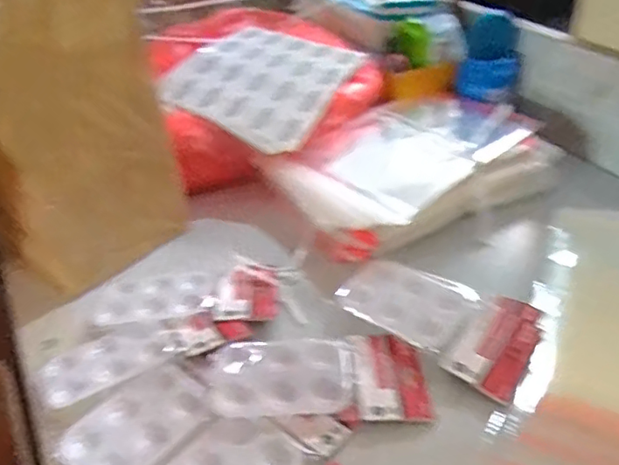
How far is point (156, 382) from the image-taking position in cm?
54.0

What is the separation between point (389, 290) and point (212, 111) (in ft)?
1.102

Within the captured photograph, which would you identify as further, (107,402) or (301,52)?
(301,52)

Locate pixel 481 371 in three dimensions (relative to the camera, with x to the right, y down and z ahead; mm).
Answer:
(157, 127, 531)

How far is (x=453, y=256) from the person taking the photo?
709 millimetres

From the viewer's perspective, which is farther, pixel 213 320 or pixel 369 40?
pixel 369 40

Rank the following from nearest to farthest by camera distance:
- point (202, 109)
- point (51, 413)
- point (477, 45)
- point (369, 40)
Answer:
point (51, 413) < point (202, 109) < point (477, 45) < point (369, 40)

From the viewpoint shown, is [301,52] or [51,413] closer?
[51,413]

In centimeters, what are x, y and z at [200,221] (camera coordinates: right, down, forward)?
(-13.8, -1.4, 73.3)

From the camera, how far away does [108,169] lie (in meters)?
0.638

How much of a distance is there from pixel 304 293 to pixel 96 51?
12.68 inches

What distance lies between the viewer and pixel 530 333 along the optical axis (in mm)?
561

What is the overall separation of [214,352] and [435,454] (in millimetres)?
225

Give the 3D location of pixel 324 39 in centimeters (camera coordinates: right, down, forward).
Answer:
(2.6, -32.5, 97.9)

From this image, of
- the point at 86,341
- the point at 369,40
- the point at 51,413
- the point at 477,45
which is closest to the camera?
the point at 51,413

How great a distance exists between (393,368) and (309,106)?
1.264ft

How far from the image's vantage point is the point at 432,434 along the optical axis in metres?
0.498

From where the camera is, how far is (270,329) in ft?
1.942

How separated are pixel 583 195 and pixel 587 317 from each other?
0.156 meters

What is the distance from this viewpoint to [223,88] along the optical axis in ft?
2.529

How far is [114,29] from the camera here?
0.563 m

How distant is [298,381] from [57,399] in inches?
8.81

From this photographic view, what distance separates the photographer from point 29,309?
2.302ft
